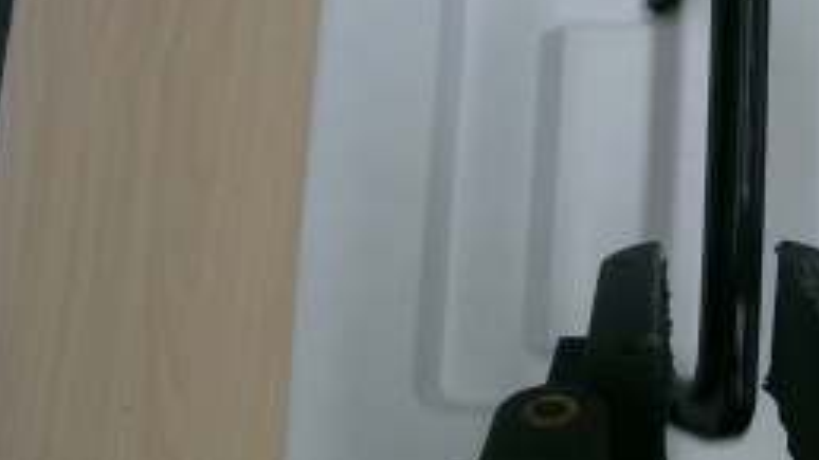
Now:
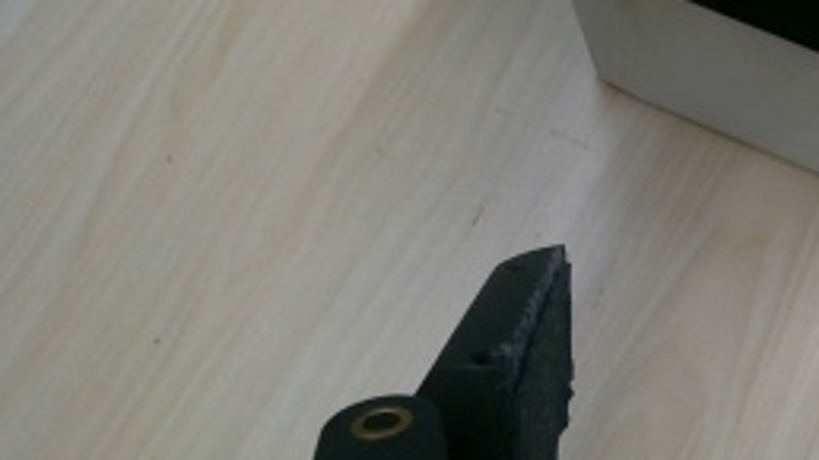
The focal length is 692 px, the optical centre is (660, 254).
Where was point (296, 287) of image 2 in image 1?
out of view
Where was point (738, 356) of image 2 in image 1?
out of view
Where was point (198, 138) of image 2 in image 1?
out of view
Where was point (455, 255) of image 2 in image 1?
out of view
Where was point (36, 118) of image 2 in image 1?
out of view
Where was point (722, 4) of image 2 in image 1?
out of view
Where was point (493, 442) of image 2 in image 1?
on the gripper
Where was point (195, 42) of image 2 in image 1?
out of view
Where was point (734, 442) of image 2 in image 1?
out of view
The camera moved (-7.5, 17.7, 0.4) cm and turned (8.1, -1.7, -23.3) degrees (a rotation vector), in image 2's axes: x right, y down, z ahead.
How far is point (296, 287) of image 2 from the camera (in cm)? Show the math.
Same point in image 1: out of view, so can't triangulate
Depth by eye ~ 27.1 cm
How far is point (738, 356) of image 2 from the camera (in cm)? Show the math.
Same point in image 1: out of view, so can't triangulate
Depth by eye ~ 25.7 cm
